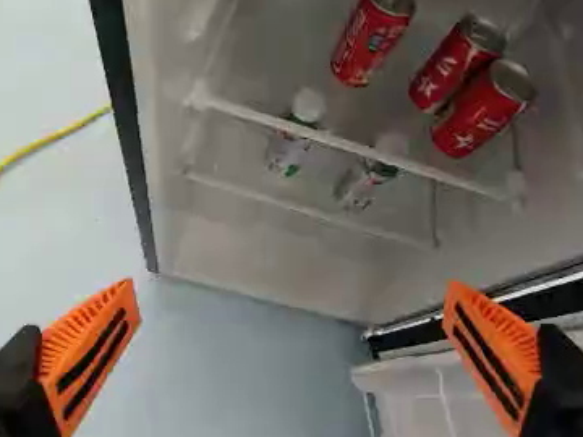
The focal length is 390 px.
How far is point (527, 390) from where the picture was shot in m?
0.119

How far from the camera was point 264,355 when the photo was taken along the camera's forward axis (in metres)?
0.682

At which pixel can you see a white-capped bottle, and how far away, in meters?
(289, 154), 0.541 meters

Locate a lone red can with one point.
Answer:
[374, 33]

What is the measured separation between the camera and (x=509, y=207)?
473mm

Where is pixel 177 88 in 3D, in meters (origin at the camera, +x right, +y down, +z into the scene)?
(-0.099, -0.113, 0.335)

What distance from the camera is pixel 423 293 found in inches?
23.93

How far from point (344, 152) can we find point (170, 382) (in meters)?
0.452

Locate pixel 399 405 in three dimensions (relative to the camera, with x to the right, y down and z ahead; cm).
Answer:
(16.0, 27.7, 57.6)

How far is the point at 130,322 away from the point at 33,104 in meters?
0.772

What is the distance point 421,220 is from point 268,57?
0.366m

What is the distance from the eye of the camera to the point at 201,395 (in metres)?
0.628

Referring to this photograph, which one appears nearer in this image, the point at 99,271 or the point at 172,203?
the point at 172,203

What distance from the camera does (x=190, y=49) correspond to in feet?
1.096

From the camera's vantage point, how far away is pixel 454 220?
579 mm

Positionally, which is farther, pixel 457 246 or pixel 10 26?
pixel 10 26

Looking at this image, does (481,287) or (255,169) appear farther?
(255,169)

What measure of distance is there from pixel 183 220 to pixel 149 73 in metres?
0.448

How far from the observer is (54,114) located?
0.759 meters
